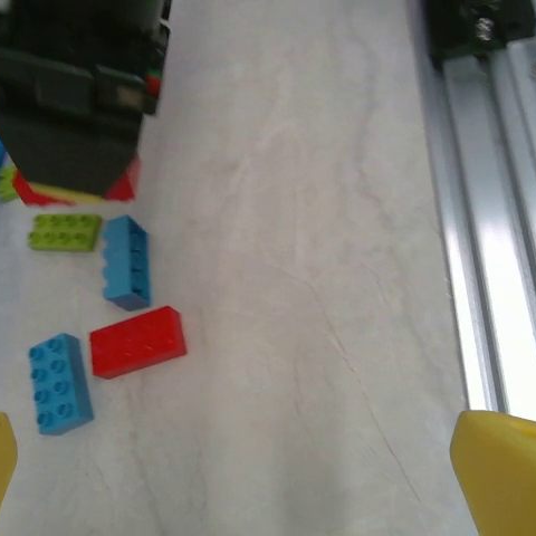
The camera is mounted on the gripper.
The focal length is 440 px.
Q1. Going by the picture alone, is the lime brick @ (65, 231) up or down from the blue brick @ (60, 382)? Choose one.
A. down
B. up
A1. B

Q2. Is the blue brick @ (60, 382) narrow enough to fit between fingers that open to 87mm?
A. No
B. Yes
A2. B

